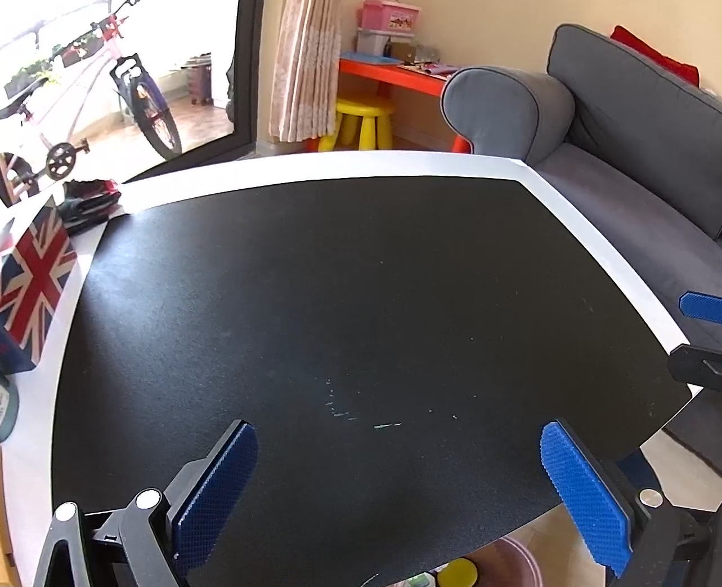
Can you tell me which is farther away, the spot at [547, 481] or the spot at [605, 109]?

the spot at [605, 109]

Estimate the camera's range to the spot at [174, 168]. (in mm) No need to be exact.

1244 mm

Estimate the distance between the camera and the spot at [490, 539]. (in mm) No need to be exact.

170 mm

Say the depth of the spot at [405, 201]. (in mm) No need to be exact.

434 mm

